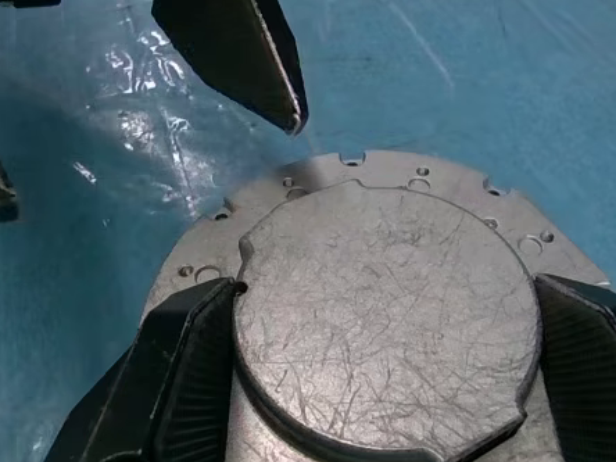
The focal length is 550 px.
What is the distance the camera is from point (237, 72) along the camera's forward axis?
0.12 metres

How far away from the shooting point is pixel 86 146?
0.19 m

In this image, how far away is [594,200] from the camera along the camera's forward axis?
169 mm

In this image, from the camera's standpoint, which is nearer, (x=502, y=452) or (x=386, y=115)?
(x=502, y=452)

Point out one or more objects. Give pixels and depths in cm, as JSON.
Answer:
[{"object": "motor housing", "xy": [386, 326], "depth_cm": 9.2}]

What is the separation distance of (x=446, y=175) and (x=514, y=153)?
0.233 ft

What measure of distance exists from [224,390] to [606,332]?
0.191 ft

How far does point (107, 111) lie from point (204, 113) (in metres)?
0.04

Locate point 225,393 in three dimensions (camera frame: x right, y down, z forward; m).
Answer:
(-0.013, 0.026, 0.088)

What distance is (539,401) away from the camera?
0.09m

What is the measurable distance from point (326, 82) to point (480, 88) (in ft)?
0.19

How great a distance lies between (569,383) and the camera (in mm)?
84

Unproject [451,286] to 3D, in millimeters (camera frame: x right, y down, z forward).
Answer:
(26, 10, 97)

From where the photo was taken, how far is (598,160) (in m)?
0.18

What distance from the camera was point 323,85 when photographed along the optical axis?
20.6 centimetres

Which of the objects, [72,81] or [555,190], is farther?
[72,81]

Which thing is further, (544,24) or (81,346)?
(544,24)

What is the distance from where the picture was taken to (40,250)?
162 mm
